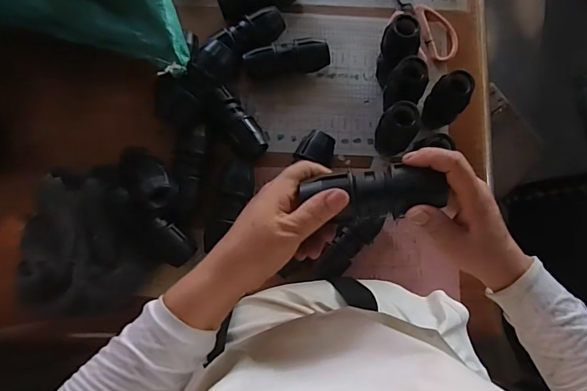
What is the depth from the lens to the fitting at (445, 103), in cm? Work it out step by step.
Edge pixels: (469, 73), (425, 127)
Actual span across the view ≈ 9.0 cm
Span in the image = sqrt((469 - 425)^2 + (127 - 73)^2) = 70 px
Focal length ≈ 420 px
Distance = focal length * actual span / span in the image = 420 * 9.0 / 70 = 54.0 cm
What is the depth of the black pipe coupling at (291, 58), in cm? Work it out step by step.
Edge pixels: (242, 64), (329, 52)
Actual span across the view ≈ 12.1 cm
Span in the image = sqrt((329 - 242)^2 + (64 - 52)^2) = 88 px
Distance = focal length * actual span / span in the image = 420 * 12.1 / 88 = 57.8 cm
